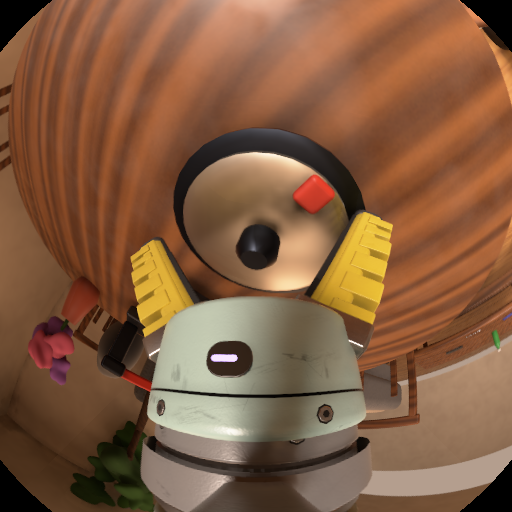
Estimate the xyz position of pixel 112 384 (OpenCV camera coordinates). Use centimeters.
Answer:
(-173.2, 155.1, 157.0)

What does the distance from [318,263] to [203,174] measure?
9.2cm

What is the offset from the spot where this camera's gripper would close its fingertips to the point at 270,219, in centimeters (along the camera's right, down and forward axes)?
(0.8, -1.3, -0.5)

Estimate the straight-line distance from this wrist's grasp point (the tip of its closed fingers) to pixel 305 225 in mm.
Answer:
30

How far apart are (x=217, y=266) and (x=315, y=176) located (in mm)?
102

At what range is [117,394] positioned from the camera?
60.54 inches

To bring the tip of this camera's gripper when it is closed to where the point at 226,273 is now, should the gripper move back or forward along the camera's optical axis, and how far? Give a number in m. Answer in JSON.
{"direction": "forward", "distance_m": 0.041}

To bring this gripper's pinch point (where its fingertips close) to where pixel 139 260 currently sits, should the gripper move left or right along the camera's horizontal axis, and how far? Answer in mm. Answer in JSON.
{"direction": "left", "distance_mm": 66}

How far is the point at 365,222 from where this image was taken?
0.089 meters

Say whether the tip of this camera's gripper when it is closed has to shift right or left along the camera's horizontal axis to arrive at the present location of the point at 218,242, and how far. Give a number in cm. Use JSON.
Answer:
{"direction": "left", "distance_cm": 2.7}

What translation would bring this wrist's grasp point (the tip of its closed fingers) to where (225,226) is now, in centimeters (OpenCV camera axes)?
(-2.0, -1.0, 0.6)

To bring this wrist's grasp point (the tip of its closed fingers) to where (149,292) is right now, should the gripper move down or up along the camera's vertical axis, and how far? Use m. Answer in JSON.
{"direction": "down", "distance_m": 0.025}

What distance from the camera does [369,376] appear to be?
142.9cm

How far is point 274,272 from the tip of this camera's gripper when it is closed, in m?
0.036

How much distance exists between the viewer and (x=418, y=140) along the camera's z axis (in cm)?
8.0

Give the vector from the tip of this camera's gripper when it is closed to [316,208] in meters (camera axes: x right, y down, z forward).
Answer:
(0.030, -0.015, -0.024)

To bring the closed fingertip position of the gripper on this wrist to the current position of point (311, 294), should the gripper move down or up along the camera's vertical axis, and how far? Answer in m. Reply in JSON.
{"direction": "down", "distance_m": 0.022}

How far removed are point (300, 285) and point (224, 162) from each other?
10.3cm

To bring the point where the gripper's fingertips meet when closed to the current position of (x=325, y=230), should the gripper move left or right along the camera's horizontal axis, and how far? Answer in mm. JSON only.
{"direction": "right", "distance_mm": 39}

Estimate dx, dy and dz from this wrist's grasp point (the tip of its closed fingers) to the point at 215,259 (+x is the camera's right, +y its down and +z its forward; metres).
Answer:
(-0.032, 0.011, 0.031)
